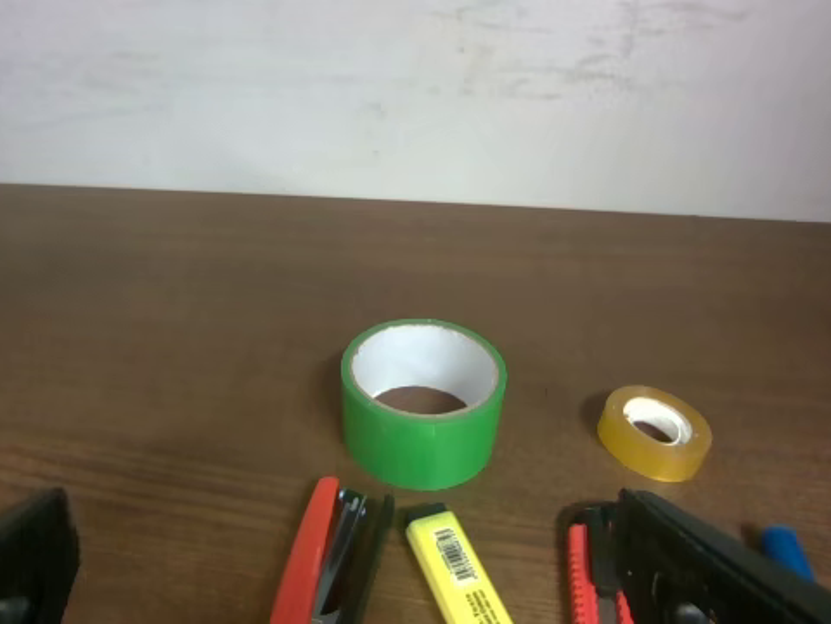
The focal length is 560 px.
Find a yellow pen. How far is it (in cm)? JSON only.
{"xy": [466, 597], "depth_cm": 23.2}
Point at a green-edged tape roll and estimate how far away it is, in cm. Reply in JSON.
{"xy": [425, 451], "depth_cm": 27.9}
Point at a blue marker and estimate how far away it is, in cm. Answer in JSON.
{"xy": [778, 543], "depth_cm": 25.3}
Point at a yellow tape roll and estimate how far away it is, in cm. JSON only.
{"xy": [655, 432], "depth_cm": 32.1}
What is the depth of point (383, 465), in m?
0.30
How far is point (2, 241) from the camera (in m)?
0.55
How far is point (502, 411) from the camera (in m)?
0.34
